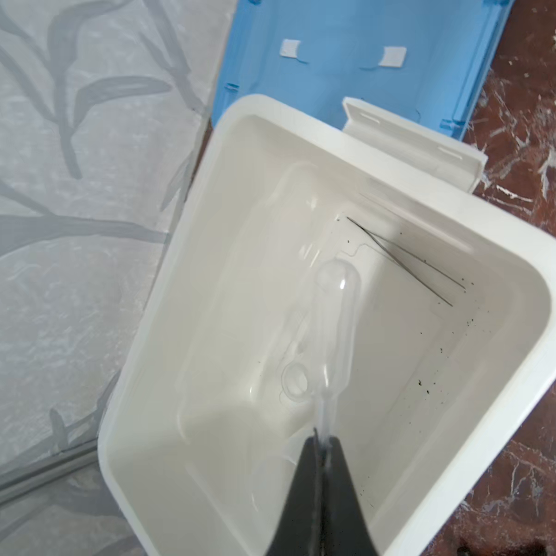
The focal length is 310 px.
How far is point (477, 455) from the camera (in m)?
0.14
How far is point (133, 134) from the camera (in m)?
0.43
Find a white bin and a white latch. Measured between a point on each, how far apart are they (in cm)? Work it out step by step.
White bin: at (212, 338), depth ≈ 31.7 cm
White latch: at (413, 143), depth ≈ 18.1 cm
Offset in the image plane ≈ 21.1 cm
Depth offset = 31.7 − 18.1 = 13.6 cm
Straight-line distance = √(offset in the image plane² + depth offset²) = √(21.1² + 13.6²) = 25.1 cm
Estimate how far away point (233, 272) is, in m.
0.29
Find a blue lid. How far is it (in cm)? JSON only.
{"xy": [447, 33], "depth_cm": 30.7}
